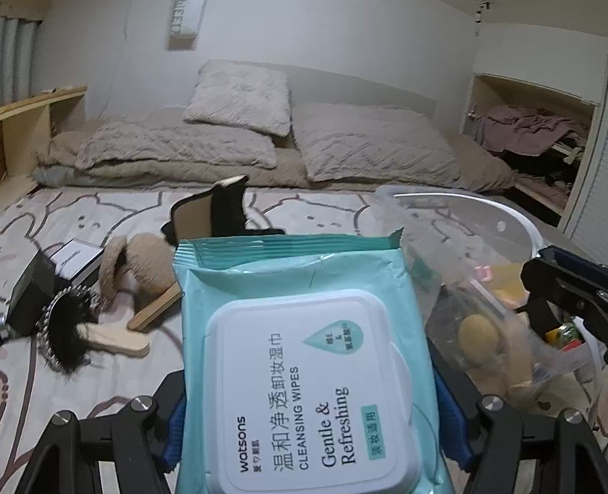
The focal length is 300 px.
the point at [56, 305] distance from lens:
12.2 in
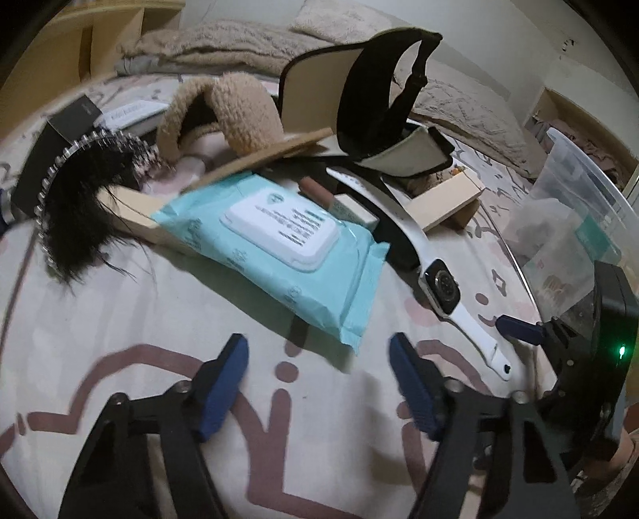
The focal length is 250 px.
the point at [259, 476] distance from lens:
3.4 in
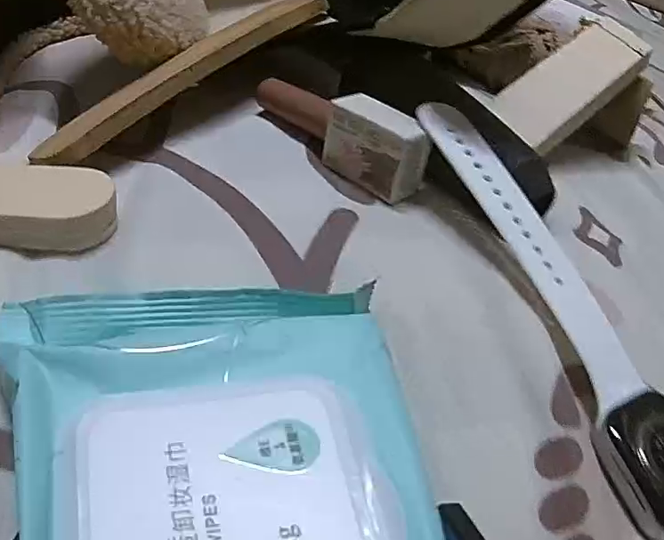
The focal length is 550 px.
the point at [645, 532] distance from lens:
4.8 in
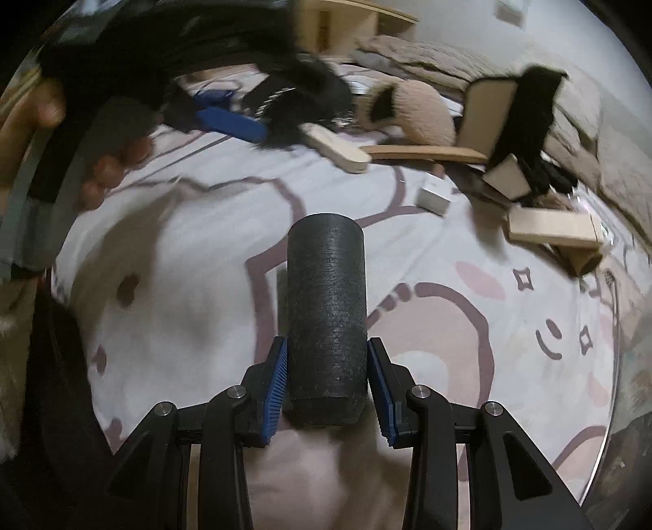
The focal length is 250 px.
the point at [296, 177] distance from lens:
9.3 in
